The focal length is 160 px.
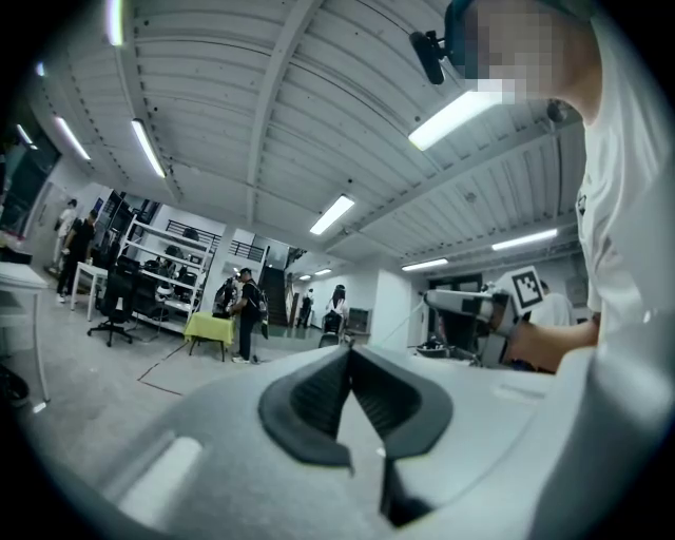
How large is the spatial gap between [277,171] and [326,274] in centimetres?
419.0

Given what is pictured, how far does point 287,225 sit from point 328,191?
1.68 m

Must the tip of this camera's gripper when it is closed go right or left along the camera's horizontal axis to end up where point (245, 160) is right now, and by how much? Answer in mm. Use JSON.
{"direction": "left", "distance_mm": 1428}

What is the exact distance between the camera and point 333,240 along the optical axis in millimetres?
3887

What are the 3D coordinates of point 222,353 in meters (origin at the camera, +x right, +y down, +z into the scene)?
(-2.072, 1.461, 2.143)

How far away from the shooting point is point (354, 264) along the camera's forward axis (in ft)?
16.30

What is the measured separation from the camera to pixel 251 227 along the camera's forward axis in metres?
3.51

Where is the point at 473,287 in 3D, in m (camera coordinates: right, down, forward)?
(4.016, 0.578, 4.103)

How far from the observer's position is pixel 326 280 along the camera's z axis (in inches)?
227.56

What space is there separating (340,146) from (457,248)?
320.4 cm

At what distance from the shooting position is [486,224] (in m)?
2.29

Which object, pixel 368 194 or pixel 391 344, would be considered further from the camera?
pixel 391 344

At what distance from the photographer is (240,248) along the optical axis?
7.77 metres

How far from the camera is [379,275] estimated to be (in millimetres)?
4160

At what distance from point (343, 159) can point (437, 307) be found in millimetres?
2090

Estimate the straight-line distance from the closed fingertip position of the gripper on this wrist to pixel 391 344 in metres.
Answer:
4.63

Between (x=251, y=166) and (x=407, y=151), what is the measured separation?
6.373 feet

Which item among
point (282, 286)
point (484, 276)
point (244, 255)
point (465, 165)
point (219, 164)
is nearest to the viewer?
point (465, 165)

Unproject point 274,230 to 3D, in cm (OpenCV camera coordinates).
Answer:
(-173.5, -97.6, 379.7)

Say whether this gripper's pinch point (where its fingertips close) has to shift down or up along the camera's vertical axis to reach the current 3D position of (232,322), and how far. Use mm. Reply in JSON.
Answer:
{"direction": "down", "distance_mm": 816}

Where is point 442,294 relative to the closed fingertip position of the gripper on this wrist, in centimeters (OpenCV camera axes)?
(15.9, -1.0, 13.0)

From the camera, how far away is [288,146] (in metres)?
1.61

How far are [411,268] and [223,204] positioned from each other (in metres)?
4.70

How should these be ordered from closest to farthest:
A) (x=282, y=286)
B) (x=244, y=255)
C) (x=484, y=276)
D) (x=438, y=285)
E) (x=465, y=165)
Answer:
(x=465, y=165)
(x=484, y=276)
(x=438, y=285)
(x=282, y=286)
(x=244, y=255)

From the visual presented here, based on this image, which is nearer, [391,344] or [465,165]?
[465,165]

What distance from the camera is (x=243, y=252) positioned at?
25.590 ft
